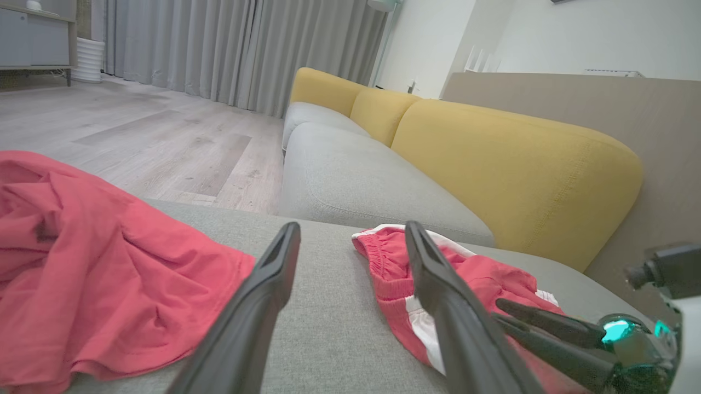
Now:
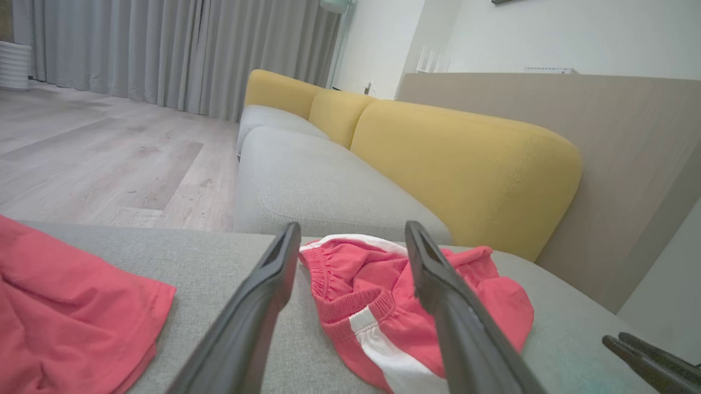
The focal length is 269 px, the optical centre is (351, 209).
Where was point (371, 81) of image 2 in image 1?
[415, 80]
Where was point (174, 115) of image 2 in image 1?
[225, 109]
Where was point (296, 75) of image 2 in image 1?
[339, 73]
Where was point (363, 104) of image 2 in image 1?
[406, 103]
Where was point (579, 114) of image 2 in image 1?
[643, 120]
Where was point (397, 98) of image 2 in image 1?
[442, 98]
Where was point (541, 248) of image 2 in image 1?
[592, 258]
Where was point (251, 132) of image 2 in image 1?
[297, 127]
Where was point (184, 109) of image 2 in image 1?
[234, 104]
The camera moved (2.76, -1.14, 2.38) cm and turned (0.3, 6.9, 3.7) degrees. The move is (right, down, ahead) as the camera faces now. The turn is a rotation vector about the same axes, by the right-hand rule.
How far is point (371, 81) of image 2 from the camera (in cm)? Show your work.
Same point in image 1: (415, 80)
Lens distortion: small
Without the rotation = (415, 80) rotated by (-0.3, -6.9, -3.7) degrees = (373, 81)
Shift in x = 373 − 371 = 2 px, too small to triangulate
Depth ≈ 224.3 cm
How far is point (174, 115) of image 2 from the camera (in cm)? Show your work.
Same point in image 1: (225, 109)
Lens distortion: small
Without the rotation = (225, 109) rotated by (-0.3, -6.9, -3.7) degrees = (176, 114)
Shift in x = 176 − 174 = 2 px, too small to triangulate
Depth ≈ 270.4 cm
